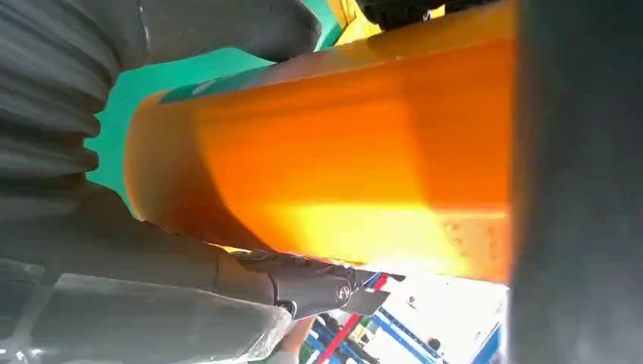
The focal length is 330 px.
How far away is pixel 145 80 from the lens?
0.248 metres

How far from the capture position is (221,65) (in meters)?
0.299

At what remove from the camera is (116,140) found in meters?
0.257

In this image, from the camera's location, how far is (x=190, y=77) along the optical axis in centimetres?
27.9
